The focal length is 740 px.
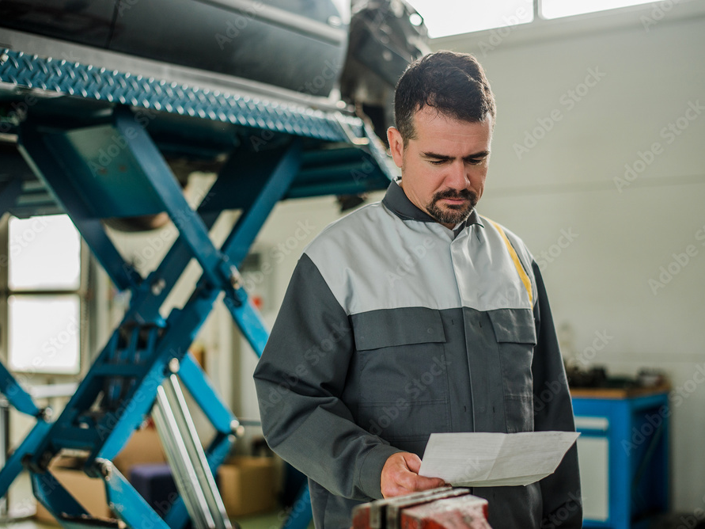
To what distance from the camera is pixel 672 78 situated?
5.59 m

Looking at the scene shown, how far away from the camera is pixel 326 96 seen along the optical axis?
3.14m

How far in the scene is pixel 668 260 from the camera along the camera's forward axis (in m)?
5.61

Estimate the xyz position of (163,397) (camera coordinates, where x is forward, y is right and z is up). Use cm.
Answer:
(297, -76, -53)

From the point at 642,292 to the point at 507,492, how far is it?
447cm

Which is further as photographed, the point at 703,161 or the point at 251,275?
the point at 251,275

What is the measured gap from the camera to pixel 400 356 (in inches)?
63.8

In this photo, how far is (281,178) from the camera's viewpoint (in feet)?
9.54

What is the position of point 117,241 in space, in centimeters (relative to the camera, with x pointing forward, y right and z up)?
(867, -276, 26)

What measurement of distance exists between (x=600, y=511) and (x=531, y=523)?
11.5 ft

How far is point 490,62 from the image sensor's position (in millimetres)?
6369

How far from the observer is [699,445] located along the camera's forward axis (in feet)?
17.9

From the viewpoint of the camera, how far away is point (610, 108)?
19.1ft

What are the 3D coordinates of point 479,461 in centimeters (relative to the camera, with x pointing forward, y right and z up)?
(128, 22, -34)

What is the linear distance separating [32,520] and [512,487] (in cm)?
578

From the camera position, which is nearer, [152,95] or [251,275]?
[152,95]

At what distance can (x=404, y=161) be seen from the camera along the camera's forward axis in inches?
67.8

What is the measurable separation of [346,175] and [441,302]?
69.8 inches

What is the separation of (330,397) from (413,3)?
5861 mm

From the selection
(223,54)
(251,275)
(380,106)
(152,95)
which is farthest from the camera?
(251,275)

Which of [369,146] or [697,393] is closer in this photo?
[369,146]

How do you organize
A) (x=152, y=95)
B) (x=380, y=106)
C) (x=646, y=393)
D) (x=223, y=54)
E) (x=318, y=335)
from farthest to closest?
1. (x=646, y=393)
2. (x=380, y=106)
3. (x=223, y=54)
4. (x=152, y=95)
5. (x=318, y=335)

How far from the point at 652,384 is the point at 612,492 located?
2.95 ft
